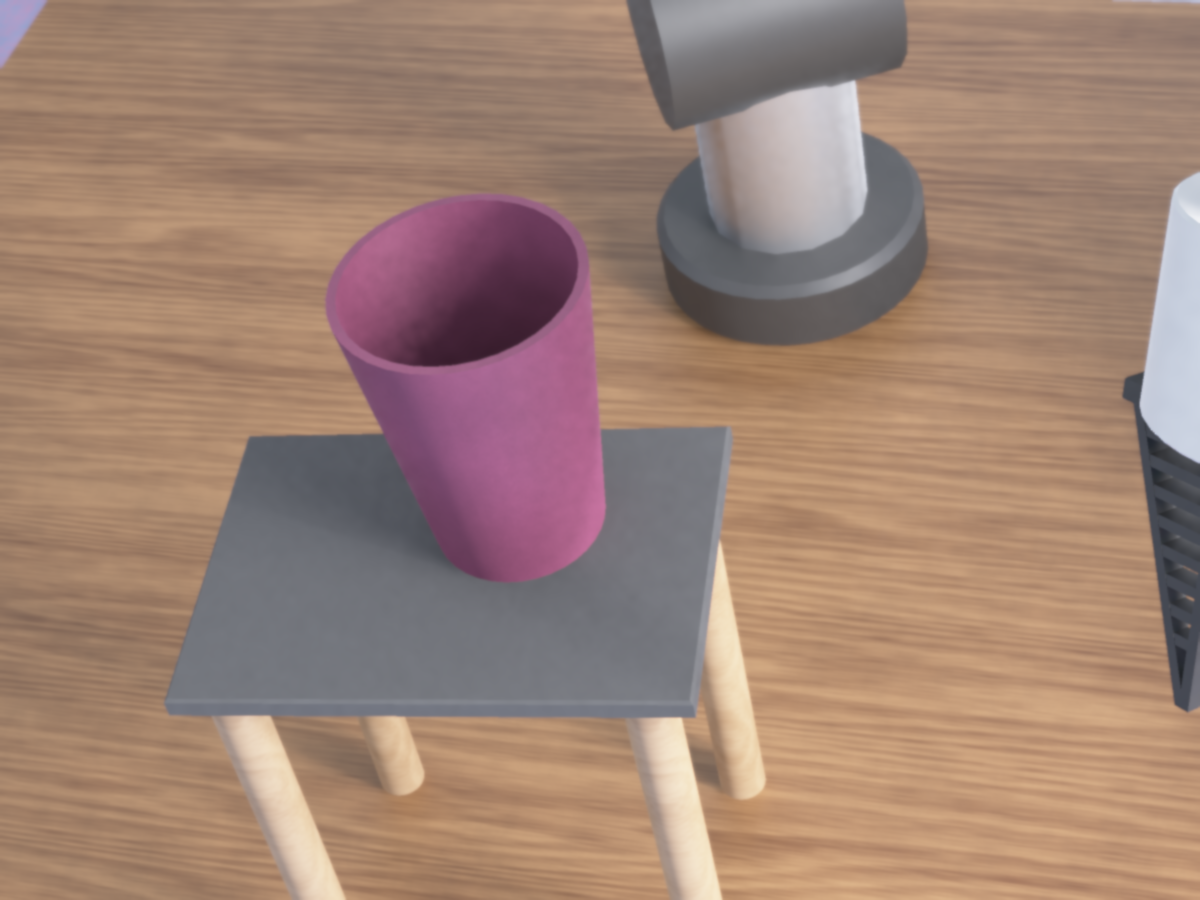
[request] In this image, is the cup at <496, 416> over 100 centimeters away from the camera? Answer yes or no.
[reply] No.
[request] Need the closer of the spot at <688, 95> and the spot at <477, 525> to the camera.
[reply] The spot at <477, 525>.
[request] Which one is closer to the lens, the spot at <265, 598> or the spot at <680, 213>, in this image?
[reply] The spot at <265, 598>.
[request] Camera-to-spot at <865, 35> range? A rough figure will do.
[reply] 98 centimeters.
